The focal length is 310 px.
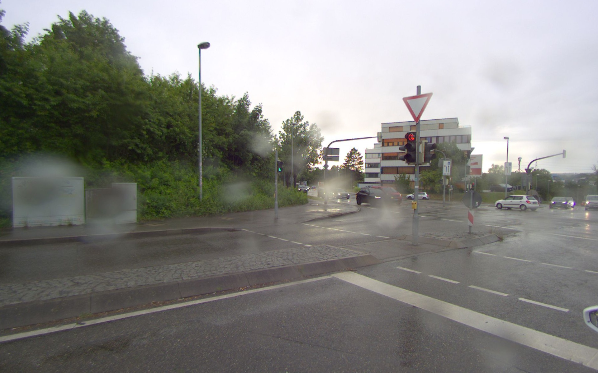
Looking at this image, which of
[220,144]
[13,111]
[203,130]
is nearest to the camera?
[13,111]

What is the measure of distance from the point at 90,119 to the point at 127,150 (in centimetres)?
300

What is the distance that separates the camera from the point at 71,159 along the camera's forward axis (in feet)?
44.0

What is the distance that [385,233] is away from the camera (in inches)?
414

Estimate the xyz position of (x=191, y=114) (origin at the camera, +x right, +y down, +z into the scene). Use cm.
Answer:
(-657, -426, 1826)

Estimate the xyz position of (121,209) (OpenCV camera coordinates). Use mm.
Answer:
(-6611, 752, 11283)

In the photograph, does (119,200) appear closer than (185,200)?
Yes

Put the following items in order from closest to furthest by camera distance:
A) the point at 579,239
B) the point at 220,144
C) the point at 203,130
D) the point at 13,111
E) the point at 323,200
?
the point at 579,239
the point at 13,111
the point at 203,130
the point at 220,144
the point at 323,200

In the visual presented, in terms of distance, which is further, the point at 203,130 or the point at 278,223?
the point at 203,130

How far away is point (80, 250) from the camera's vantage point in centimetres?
1044

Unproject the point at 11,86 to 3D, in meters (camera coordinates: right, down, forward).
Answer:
(-10.52, -3.58, 11.12)

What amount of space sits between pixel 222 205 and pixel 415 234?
1046cm

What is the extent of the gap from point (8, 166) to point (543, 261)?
1667cm

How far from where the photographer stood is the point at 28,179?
9.64 metres

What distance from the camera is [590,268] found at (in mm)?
6185

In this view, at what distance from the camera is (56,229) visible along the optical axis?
10.0 meters

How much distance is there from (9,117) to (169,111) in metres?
6.86

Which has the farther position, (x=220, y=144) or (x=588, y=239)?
(x=220, y=144)

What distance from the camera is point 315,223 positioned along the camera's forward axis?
517 inches

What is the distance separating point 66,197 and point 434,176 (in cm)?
5770

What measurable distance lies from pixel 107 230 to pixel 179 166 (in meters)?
9.15

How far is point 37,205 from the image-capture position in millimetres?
9815

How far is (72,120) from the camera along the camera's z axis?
13.0m
